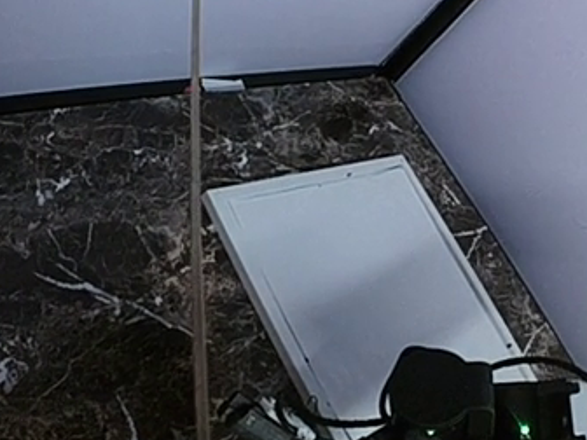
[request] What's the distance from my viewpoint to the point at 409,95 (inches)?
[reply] Around 40 in
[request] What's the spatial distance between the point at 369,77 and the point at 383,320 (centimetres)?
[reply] Around 42 cm
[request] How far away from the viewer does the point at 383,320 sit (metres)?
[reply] Around 0.67 m
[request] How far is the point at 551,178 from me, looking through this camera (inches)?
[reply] Around 34 in
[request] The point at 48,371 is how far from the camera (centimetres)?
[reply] Around 44 cm
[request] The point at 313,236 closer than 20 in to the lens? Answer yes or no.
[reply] No
